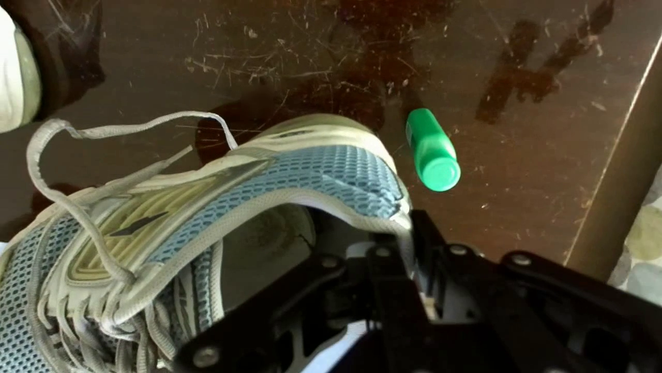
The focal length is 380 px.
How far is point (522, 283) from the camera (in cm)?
11.5
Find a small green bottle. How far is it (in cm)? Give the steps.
Position in the image: (434, 152)
Opposite edges: (413, 155), (452, 144)
Size in pixels = √((452 - 413)² + (155 - 144)²) = 41 px
Physical size ≈ 2.6 cm
Depth = focal length × physical size / size in pixels = 380 × 2.6 / 41 = 24.1 cm
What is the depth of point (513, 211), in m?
0.34
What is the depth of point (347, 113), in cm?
31.1
